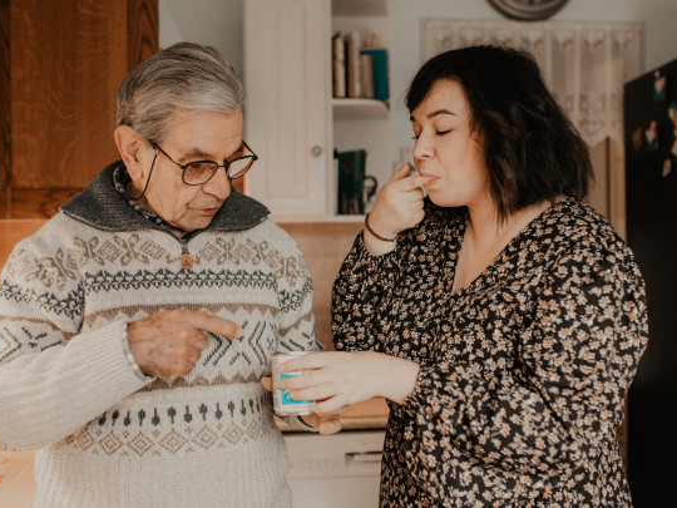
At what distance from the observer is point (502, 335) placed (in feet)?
3.45

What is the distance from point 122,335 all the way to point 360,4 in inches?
77.5

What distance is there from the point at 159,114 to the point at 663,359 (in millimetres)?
2235

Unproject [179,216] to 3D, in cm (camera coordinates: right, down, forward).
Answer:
(-29, -7, 107)

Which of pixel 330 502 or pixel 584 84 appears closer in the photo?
pixel 330 502

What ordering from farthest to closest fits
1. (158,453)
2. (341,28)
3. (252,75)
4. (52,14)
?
(341,28), (252,75), (52,14), (158,453)

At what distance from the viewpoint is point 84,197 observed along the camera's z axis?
3.50ft

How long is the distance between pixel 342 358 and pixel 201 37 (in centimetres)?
195

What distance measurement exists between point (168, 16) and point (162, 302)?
185 cm

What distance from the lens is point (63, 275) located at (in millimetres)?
981

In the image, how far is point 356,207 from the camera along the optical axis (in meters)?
2.29

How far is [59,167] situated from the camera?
1.74 meters

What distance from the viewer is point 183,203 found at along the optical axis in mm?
1058

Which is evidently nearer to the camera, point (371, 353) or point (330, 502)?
point (371, 353)

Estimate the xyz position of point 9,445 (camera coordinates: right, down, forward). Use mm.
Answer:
(-494, 288, 877)

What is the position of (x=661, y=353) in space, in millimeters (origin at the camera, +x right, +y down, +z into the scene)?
(1302, 400, 2430)

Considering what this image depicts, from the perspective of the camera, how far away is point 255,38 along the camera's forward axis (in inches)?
83.8

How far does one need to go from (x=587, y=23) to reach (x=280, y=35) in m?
1.51

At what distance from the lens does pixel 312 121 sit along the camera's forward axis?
215 centimetres

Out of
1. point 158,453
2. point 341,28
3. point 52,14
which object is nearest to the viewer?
point 158,453

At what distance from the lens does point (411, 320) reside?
48.2 inches

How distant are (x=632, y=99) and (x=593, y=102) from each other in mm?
162

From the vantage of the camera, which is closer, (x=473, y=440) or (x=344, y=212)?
(x=473, y=440)
